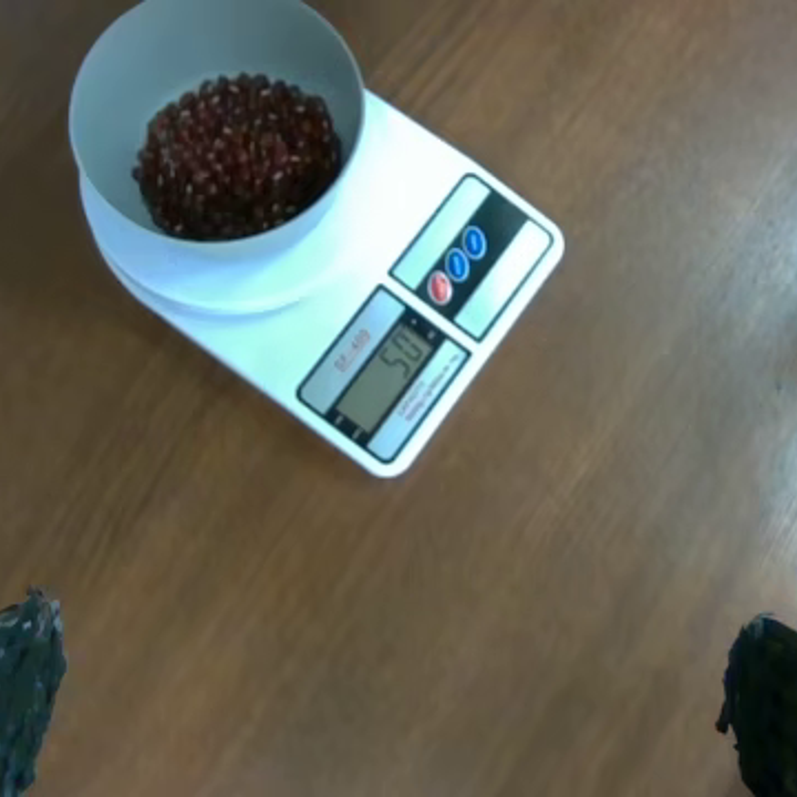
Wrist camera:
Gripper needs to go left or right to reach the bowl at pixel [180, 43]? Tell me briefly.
Left, I think.
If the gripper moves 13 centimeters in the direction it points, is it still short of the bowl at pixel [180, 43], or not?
yes
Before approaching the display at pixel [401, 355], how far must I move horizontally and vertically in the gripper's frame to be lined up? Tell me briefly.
It's 0.2 centimeters left and 5.9 centimeters down.
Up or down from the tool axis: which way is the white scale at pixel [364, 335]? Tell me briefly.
It's down in the gripper's frame.
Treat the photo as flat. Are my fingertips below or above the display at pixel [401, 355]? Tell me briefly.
The fingertips appear below the display at pixel [401, 355] in the photo.
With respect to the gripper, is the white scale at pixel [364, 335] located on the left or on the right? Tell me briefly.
Pretty sure it's left.
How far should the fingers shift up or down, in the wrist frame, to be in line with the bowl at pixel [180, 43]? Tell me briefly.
Go 7.5 centimeters up.
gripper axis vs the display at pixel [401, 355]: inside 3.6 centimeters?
no
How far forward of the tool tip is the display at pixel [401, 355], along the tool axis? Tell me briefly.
24.6 centimeters along the approach axis.
